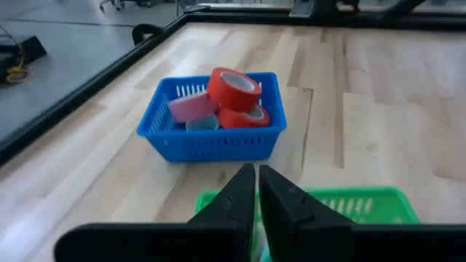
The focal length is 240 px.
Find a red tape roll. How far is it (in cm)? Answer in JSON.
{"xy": [234, 89], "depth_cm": 25.1}
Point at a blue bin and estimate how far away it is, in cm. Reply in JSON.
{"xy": [238, 144], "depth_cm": 25.1}
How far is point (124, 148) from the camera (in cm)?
30.4
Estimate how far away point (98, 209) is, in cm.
24.1
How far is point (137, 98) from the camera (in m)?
0.39
